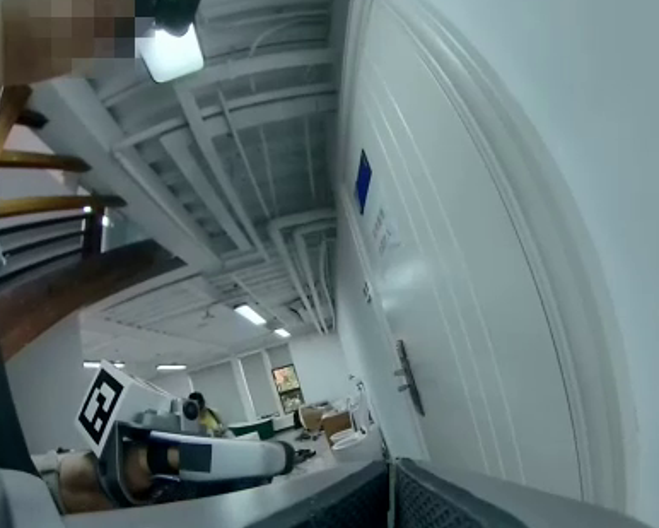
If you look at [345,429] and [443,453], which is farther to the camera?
[345,429]

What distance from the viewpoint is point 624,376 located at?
0.495ft

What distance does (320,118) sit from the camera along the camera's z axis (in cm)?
170.3

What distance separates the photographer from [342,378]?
4504mm

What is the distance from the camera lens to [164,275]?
102.98 inches

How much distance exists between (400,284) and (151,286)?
2798mm

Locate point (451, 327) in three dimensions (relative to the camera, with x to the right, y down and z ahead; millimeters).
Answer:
(310, 153, 594)

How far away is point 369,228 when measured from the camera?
1265 mm

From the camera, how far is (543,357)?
288mm

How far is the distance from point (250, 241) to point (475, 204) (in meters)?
2.361

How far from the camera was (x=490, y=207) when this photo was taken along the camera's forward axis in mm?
390

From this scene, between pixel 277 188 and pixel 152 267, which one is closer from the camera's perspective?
pixel 277 188

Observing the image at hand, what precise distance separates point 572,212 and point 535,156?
0.094 m

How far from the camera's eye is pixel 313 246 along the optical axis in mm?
2817

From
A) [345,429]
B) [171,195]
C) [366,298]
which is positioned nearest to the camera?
[366,298]

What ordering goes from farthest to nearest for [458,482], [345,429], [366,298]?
1. [345,429]
2. [366,298]
3. [458,482]

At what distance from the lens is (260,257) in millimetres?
2915

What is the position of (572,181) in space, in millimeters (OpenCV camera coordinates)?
(270, -117, 224)

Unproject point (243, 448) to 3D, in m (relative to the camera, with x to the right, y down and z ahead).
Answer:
(-0.065, 0.118, 0.146)

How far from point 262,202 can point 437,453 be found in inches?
87.39

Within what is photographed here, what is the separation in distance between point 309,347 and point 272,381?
1115 millimetres

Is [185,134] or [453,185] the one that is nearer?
[453,185]

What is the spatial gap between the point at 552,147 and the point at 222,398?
6.107m
